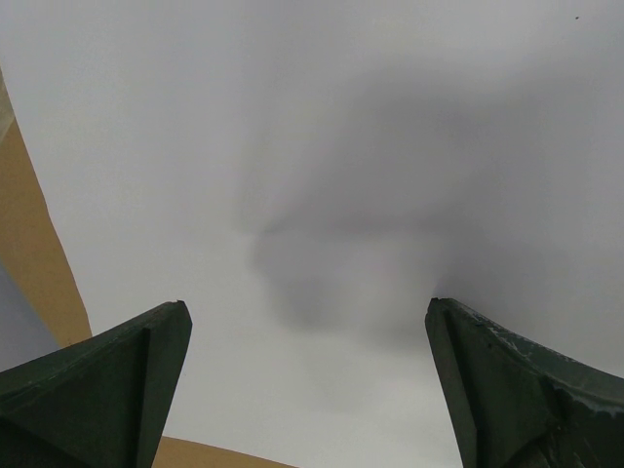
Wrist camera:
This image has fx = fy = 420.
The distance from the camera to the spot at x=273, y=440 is 21.6 centimetres.
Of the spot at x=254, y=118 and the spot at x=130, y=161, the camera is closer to the spot at x=254, y=118.
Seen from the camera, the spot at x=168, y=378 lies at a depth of 13.2 centimetres.
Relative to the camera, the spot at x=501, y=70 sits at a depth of 12.1 centimetres.
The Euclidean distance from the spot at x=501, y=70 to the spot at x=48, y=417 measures 13.9 centimetres.
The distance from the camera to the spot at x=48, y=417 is 7.8 centimetres.
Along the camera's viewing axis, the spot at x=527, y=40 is 11.6 centimetres out.
